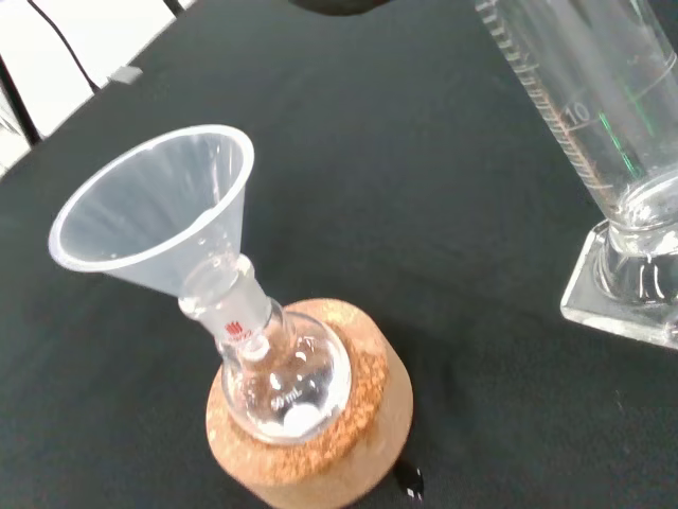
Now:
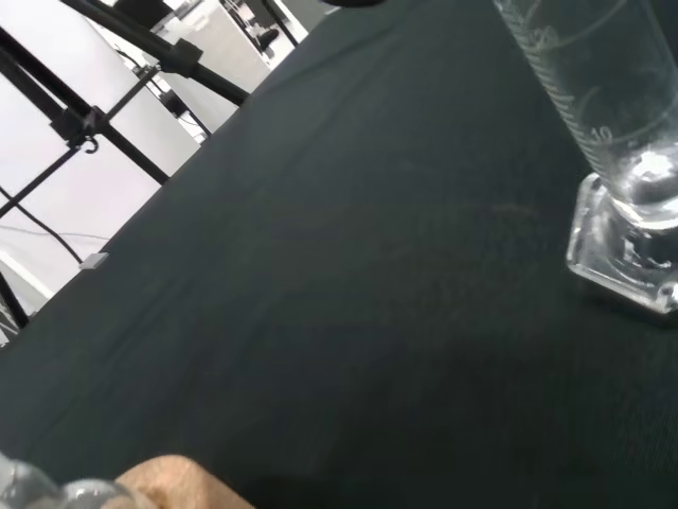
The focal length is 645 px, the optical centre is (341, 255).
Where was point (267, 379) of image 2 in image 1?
[372, 246]
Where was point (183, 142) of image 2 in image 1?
out of view
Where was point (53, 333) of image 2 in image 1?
[101, 146]
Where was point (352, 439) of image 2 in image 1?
[462, 309]
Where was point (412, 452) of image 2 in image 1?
[515, 327]
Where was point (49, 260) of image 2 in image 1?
out of view
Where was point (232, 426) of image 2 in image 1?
[344, 278]
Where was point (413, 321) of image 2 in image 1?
[510, 228]
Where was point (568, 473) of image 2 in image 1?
[637, 360]
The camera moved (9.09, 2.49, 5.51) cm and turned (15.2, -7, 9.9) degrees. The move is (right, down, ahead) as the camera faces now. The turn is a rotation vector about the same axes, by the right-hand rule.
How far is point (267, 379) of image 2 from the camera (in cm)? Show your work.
Match in image 1: (372, 246)
Lens distortion: small
Corrected for the turn = (372, 246) rotated by (-15.2, 7, -9.9) degrees = (467, 408)
Shift in x = 467 − 267 = 200 px
Pixels from centre = 467 − 341 = 126 px
Depth = (focal length × move right − pixels from centre × move ahead) ÷ shift = (645 × 9.09 − 126 × 5.51) ÷ 200 = (5863.05 − 694.26) ÷ 200 = 5168.79 ÷ 200 = 25.8 cm
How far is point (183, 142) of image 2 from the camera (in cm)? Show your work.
Match in image 1: out of view, so can't triangulate
Depth ≈ 262.0 cm
